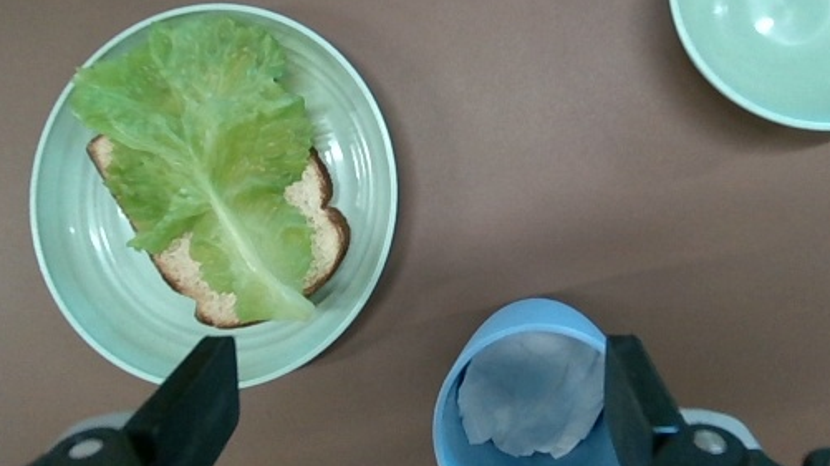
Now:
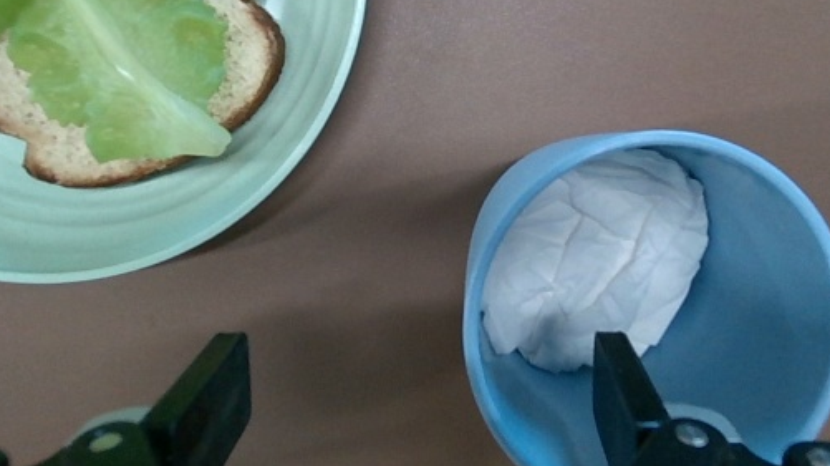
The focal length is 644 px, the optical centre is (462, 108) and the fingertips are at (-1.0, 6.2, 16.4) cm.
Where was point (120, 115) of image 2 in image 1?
[252, 295]
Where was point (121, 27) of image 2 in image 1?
[252, 237]
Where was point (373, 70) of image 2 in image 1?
[407, 243]
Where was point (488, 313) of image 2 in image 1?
[471, 416]
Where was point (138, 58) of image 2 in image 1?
[261, 259]
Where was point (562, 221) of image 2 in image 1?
[517, 356]
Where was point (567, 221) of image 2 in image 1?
[521, 356]
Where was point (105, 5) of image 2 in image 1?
[242, 223]
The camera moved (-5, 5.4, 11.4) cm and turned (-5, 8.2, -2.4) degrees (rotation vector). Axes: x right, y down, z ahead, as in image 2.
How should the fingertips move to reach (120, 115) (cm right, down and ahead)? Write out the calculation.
In image 1: (252, 295)
Lens distortion: small
Without the rotation = (252, 295) rotated by (5, -8.2, 2.4) degrees = (143, 233)
Disparity in y = 233 - 115 = 118 px
Pixels from centre = 233 - 108 = 125 px
Depth = (focal length * move down - pixels from centre * move ahead) / disparity = (644 * 5.4 - 125 * 11.4) / 118 = (3477.6 - 1425) / 118 = 2052.6 / 118 = 17.4 cm
Right of the camera = (x - centre x) * depth / focal length = (120 - 462) * 17.4 / 644 = -9.2 cm
Down from the camera = (y - centre y) * depth / focal length = (115 - 108) * 17.4 / 644 = 0.2 cm
Offset = (right, down, depth) - fingertips = (-9.2, 0.2, 17.4) - (-1.0, 6.2, 16.4) = (-8.2, -6.0, 1.0) cm
Would the fingertips close on that exact spot? no
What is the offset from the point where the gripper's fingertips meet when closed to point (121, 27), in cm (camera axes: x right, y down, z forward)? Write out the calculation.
In image 1: (252, 237)
Lens distortion: small
Without the rotation = (252, 237) rotated by (5, -8.2, 2.4) degrees = (144, 174)
Disparity in y = 174 - 27 = 147 px
Pixels from centre = 174 - 108 = 66 px
Depth = (focal length * move down - pixels from centre * move ahead) / disparity = (644 * 5.4 - 66 * 11.4) / 147 = (3477.6 - 752.4) / 147 = 2725.2 / 147 = 18.5 cm
Right of the camera = (x - centre x) * depth / focal length = (121 - 462) * 18.5 / 644 = -9.8 cm
Down from the camera = (y - centre y) * depth / focal length = (27 - 108) * 18.5 / 644 = -2.3 cm
Offset = (right, down, depth) - fingertips = (-9.8, -2.3, 18.5) - (-1.0, 6.2, 16.4) = (-8.8, -8.5, 2.1) cm
Would the fingertips close on that exact spot? no
